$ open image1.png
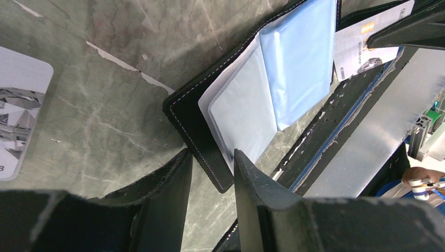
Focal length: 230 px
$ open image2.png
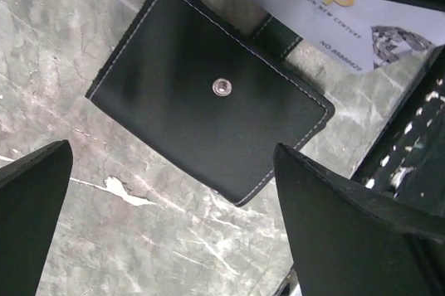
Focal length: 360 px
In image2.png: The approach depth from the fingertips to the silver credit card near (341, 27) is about 0.044 meters.
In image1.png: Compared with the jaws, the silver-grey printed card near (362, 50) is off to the right.
